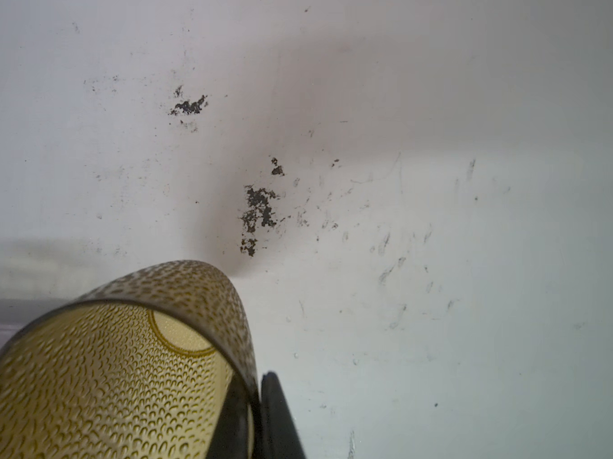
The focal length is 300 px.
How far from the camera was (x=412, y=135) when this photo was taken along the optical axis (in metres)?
0.221

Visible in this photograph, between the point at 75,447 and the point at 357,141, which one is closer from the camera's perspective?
the point at 75,447

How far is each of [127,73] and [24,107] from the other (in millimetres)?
90

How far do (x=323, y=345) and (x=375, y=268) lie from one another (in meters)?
0.060

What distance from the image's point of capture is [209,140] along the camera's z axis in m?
0.212

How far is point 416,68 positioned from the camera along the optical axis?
8.71 inches

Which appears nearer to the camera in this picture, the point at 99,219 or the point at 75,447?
the point at 75,447

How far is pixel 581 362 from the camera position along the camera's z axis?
0.741 feet

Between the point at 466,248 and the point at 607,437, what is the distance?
0.132m

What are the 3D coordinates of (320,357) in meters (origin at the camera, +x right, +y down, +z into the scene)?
(0.008, 0.081, 0.216)

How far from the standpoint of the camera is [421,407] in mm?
220

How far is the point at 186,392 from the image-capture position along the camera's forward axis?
5.25 inches

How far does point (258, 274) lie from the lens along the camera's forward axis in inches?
8.43

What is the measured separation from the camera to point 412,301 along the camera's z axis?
0.722ft

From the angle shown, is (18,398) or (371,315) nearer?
(18,398)

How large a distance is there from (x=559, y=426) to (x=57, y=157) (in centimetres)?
38.3

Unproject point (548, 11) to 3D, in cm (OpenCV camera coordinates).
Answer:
(15.8, -13.7, 22.7)

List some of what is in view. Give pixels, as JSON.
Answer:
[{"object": "olive dimpled glass", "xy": [104, 393]}]
